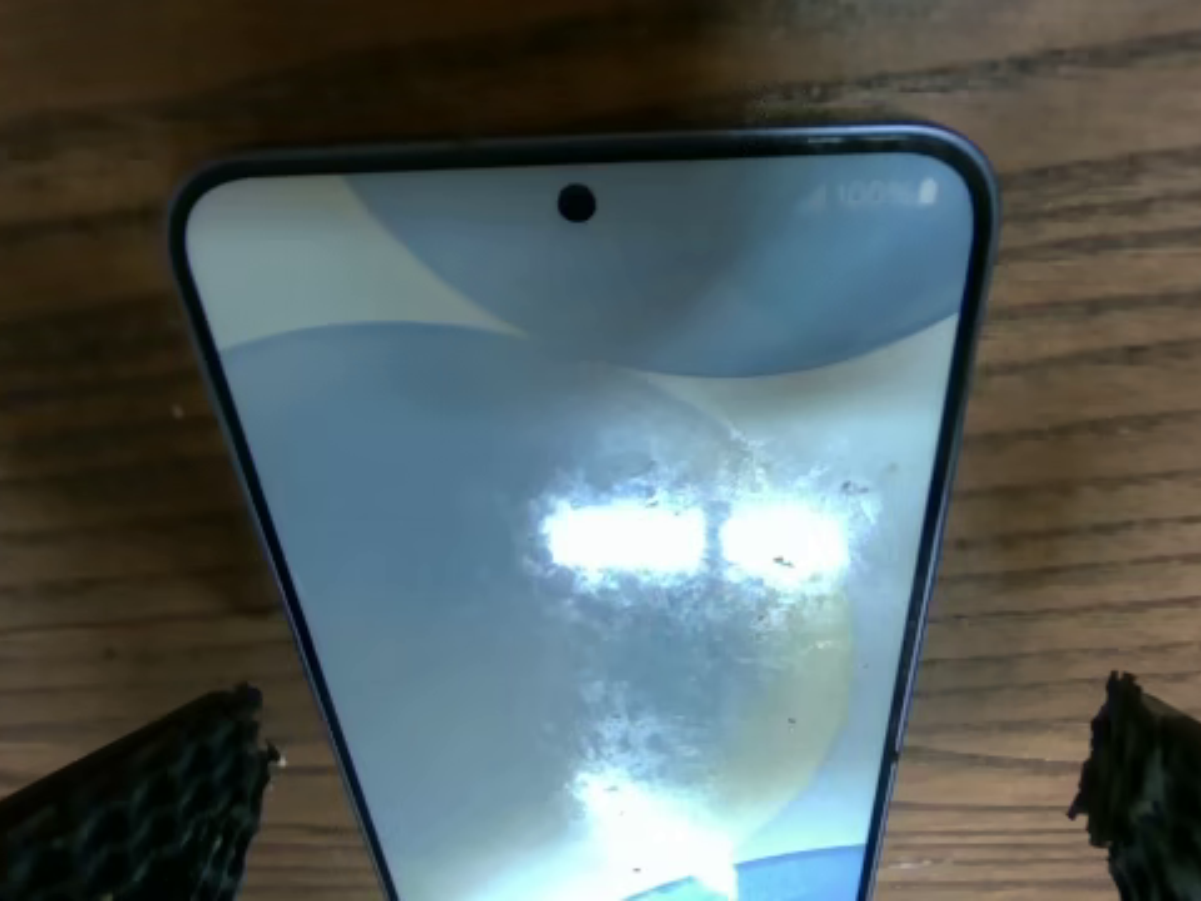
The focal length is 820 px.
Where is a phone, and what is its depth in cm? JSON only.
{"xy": [589, 351], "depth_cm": 8.1}
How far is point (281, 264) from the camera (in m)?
0.077
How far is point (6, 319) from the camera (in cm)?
8.2
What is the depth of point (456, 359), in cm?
8.1
